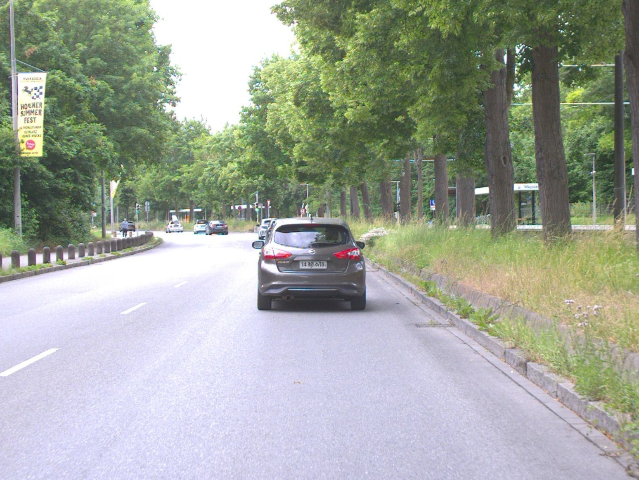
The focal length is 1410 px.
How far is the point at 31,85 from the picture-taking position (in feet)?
198

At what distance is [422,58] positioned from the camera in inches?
1003

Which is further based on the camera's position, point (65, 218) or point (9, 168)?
point (65, 218)

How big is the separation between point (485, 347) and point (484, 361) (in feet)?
5.38

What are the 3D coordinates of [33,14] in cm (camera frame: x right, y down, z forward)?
(-1347, -1054, 6651)

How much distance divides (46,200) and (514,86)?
33397mm

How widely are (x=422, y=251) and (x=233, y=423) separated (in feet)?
81.5

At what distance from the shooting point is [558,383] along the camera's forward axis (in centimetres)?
1231

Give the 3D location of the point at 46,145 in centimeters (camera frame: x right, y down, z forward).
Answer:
(-1161, -399, 6017)

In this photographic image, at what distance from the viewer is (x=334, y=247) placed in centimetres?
2202

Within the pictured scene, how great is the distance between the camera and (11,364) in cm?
1448

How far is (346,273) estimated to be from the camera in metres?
21.9

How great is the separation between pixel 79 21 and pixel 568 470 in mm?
73885

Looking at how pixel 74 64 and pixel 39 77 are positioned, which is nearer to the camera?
pixel 39 77

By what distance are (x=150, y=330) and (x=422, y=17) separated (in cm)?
982

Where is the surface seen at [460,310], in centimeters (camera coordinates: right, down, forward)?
(210, 104, 2108)

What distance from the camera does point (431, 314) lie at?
21989mm

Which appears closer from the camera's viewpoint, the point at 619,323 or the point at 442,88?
the point at 619,323

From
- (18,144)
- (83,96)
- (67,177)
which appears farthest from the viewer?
(83,96)

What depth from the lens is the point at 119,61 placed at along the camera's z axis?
7863 centimetres

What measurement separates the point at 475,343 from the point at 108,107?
6463 centimetres

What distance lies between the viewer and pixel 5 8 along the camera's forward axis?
6743cm

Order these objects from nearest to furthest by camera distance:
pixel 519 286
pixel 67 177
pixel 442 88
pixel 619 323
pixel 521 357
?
pixel 619 323, pixel 521 357, pixel 519 286, pixel 442 88, pixel 67 177
